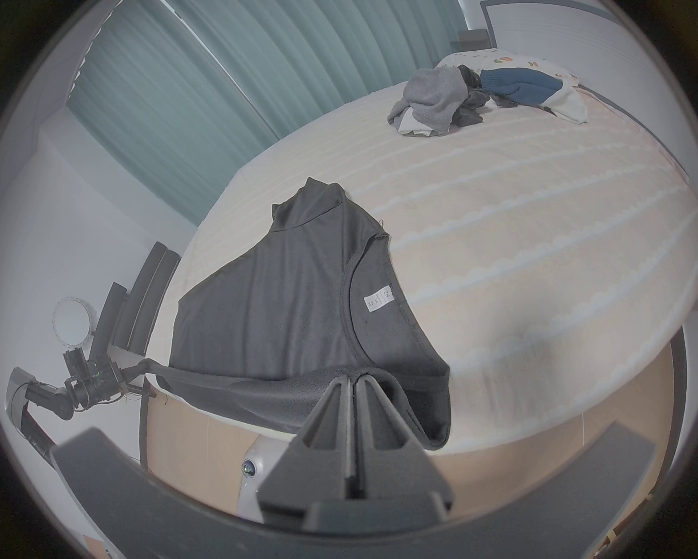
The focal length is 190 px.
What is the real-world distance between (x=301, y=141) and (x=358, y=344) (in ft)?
3.15

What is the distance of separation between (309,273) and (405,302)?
0.475 ft

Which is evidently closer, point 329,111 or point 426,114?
point 426,114

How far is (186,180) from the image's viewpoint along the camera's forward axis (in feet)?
4.86

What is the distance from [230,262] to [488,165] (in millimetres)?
557

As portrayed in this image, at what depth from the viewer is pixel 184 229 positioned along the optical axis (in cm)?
189.7

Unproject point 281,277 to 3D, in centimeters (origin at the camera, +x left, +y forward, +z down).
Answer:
(10.9, 29.6, -0.3)

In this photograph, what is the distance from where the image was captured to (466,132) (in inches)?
11.25

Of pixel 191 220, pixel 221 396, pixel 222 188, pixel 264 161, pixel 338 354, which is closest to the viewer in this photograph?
pixel 338 354

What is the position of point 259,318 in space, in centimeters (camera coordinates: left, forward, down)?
(14.0, 27.4, 6.2)

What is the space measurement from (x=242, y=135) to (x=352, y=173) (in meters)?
1.58

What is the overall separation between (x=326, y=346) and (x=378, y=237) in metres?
0.15

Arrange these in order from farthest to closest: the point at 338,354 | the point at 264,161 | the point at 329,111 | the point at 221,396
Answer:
1. the point at 329,111
2. the point at 264,161
3. the point at 221,396
4. the point at 338,354

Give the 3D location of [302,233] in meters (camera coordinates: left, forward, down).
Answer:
(0.082, 0.326, -0.081)

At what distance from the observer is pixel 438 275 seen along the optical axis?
0.631ft

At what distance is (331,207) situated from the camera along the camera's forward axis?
1.065ft

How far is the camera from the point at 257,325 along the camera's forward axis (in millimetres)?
270

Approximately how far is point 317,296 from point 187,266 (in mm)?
744

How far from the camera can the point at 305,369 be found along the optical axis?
203 mm

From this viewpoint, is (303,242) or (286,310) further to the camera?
(303,242)

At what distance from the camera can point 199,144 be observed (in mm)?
1196

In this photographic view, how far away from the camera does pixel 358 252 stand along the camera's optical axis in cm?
25.0
